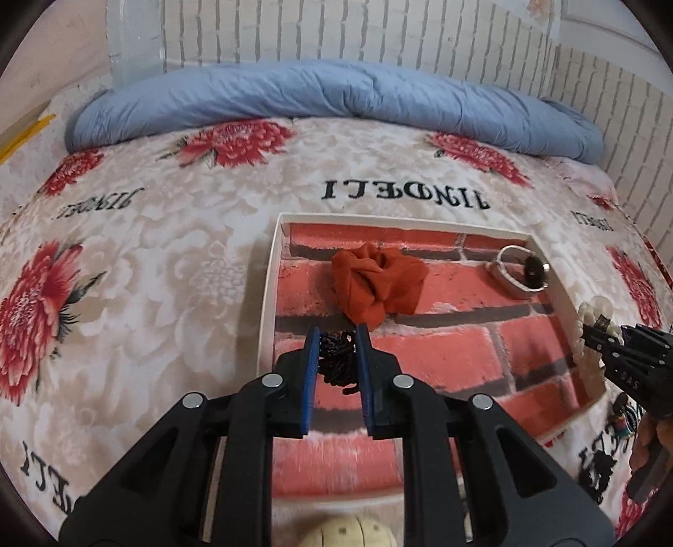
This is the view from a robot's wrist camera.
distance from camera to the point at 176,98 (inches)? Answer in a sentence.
The camera is separated from the point at 176,98 by 18.6 in.
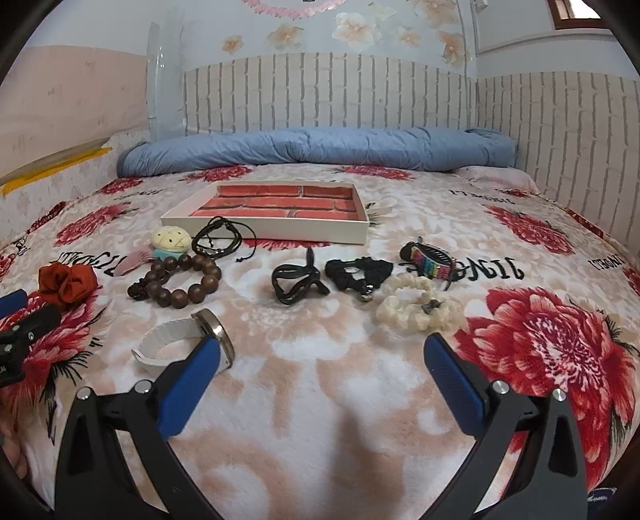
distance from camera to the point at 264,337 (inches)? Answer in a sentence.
The camera is separated from the point at 264,337 by 7.2 in.
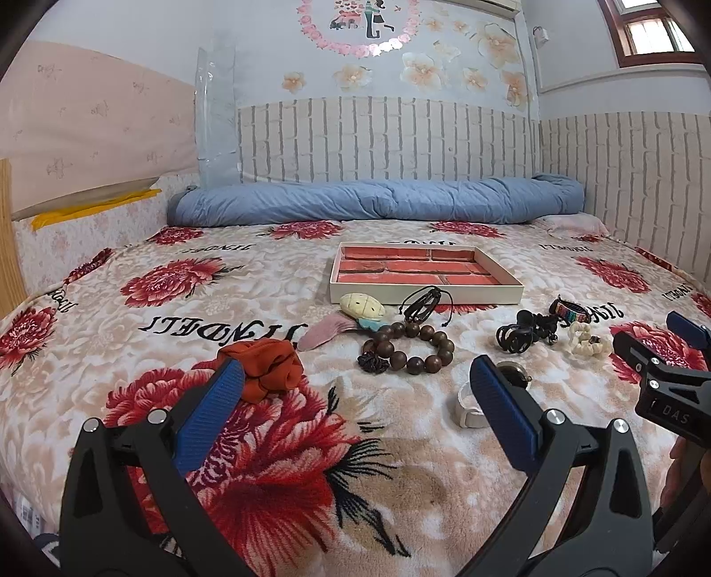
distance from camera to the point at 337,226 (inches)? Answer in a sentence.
The camera is separated from the point at 337,226 by 39.3 in.
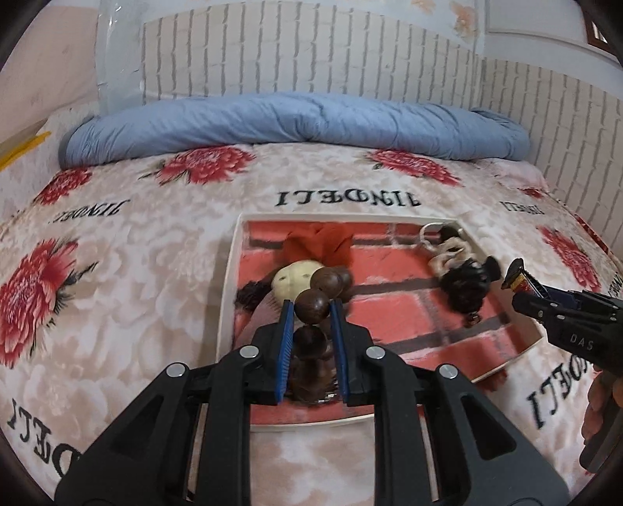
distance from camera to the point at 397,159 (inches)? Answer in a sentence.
The camera is separated from the point at 397,159 by 26.0 in.
